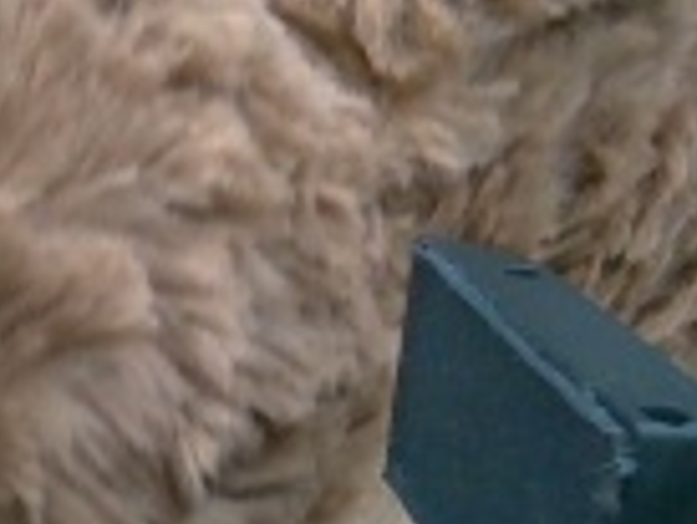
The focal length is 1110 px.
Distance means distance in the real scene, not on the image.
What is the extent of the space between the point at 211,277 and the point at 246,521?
0.109 feet

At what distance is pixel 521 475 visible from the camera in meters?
0.095

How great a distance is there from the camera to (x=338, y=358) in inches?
5.41

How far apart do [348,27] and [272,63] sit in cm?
1.6

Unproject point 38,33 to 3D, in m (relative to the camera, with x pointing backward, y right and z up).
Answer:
(-0.115, -0.033, 0.024)

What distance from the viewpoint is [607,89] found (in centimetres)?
17.7

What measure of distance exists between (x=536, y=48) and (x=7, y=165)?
82 millimetres

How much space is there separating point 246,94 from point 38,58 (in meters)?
0.027

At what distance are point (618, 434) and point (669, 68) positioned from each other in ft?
0.361

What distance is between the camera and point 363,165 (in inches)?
5.59

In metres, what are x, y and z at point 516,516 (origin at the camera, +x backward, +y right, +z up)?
(-0.095, 0.013, -0.021)

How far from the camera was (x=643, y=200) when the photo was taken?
0.186 m

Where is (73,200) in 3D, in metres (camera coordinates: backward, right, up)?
(-0.115, -0.029, 0.007)

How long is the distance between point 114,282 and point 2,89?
2.3 cm

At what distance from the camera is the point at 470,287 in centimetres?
10.6

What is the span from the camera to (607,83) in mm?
177

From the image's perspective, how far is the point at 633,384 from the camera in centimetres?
9.0

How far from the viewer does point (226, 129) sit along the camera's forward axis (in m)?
0.128
